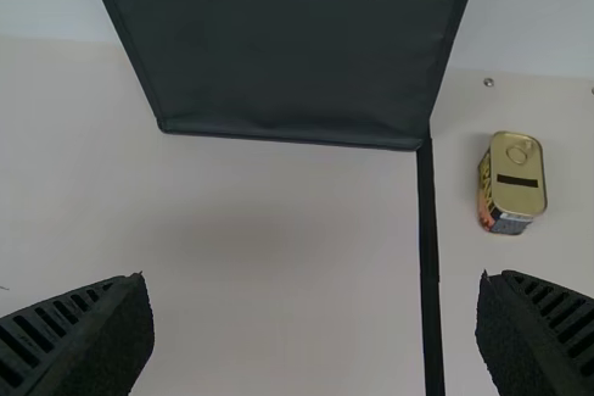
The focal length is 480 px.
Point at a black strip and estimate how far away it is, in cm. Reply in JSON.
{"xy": [427, 218], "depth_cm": 50.5}
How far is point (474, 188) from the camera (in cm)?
52.7
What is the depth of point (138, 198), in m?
0.491
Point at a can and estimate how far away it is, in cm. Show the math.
Pixel: (511, 182)
Edge pixels: (513, 133), (513, 234)
Size in pixels = 234 - 133 = 101 px
True size ≈ 10.8 cm
Depth = focal length * true size / size in pixels = 480 * 10.8 / 101 = 51.3 cm
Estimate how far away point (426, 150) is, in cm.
54.5
